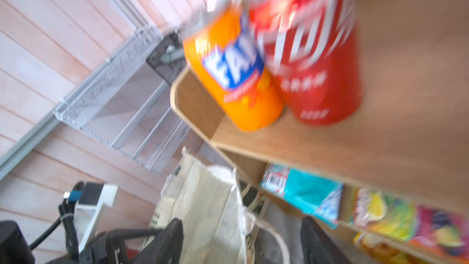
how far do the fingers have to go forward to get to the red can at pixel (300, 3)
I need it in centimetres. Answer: 5.0 cm
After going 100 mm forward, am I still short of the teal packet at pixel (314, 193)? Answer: yes
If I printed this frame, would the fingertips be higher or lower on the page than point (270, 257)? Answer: higher
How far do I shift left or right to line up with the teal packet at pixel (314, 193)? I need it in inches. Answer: 4.5 in to the right
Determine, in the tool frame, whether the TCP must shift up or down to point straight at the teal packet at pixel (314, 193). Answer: down
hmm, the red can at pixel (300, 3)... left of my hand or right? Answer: right
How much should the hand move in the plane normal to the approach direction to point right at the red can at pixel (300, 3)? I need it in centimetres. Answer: 3.3 cm to the right / 9.9 cm up
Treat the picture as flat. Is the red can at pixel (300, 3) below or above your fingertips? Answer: above
